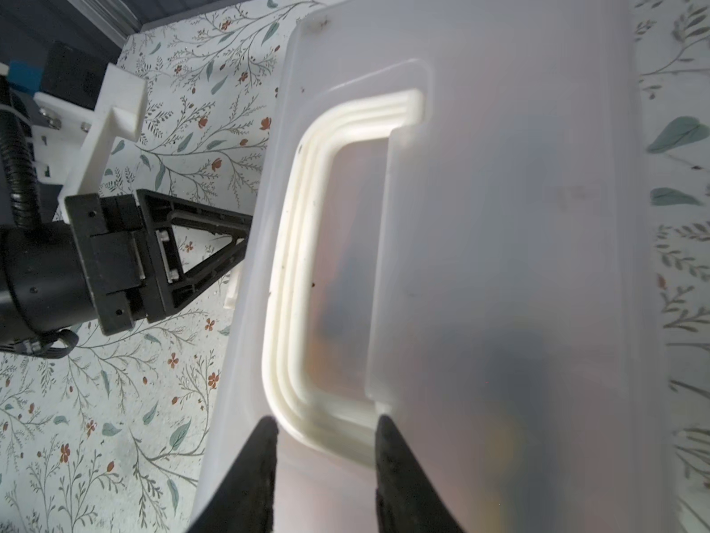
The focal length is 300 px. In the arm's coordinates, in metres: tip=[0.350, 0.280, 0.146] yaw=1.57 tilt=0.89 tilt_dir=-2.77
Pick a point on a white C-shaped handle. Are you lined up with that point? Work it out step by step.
White C-shaped handle: pixel (331, 422)
Spot straight below the gripper: (350, 422)
Gap right in the image ~ -0.008 m
Gap up in the image ~ 0.000 m
Image right, in the arm's axes = (cos(yaw), sin(yaw)) = (cos(1.57), sin(1.57)) = (0.001, 1.000)
Image up, in the arm's axes = (-sin(yaw), cos(yaw)) = (-1.000, 0.001)
Move = gap right * image right + gap up * image up = -0.008 * (0.001, 1.000) + 0.000 * (-1.000, 0.001) = (0.000, -0.008) m
Goal = tip + move = (0.350, 0.280) + (0.000, -0.008) = (0.350, 0.272) m
Distance to move = sqrt(0.000**2 + (-0.008)**2) = 0.008 m
Lined up (within 0.02 m)? 0.008 < 0.02, so yes
